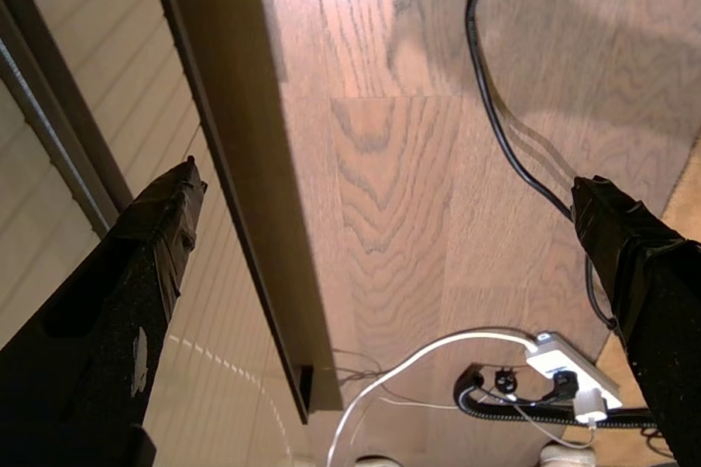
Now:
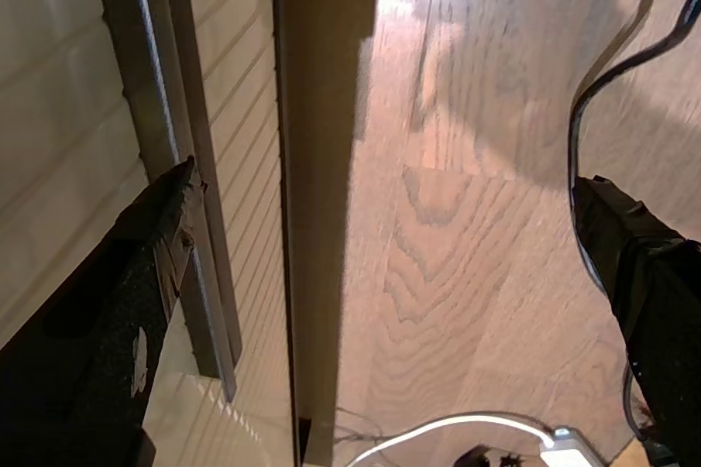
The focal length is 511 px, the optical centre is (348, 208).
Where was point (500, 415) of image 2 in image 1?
[483, 330]
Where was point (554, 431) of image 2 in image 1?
[537, 337]
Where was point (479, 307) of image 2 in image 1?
[435, 226]
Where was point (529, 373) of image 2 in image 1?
[498, 284]
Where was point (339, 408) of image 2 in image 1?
[335, 349]
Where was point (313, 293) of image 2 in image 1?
[281, 239]
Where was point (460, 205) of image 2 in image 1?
[391, 129]
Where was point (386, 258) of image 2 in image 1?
[338, 193]
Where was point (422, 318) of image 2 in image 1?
[386, 246]
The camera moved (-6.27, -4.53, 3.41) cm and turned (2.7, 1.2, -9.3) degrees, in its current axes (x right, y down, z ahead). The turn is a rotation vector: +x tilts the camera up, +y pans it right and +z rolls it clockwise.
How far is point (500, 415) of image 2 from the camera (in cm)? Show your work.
Same point in image 1: (483, 330)
Lens distortion: small
Without the rotation = (483, 330) rotated by (-2.7, -1.2, 9.3) degrees = (450, 375)
Shift in x = 450 − 500 = -50 px
Pixels from centre = 450 − 348 = 102 px
Depth = (focal length × move right − pixels from centre × move ahead) / shift = (511 × (-6.27) − 102 × 3.41) / (-50) = (-3203.97 − 347.82) / (-50) = -3551.79 / (-50) = 71.0 cm
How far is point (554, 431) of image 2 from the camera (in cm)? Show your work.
Same point in image 1: (537, 337)
Lens distortion: small
Without the rotation = (537, 337) rotated by (-2.7, -1.2, 9.3) degrees = (502, 390)
Shift in x = 502 − 554 = -52 px
Pixels from centre = 502 − 348 = 154 px
Depth = (focal length × move right − pixels from centre × move ahead) / shift = (511 × (-6.27) − 154 × 3.41) / (-52) = (-3203.97 − 525.14) / (-52) = -3729.11 / (-52) = 71.7 cm
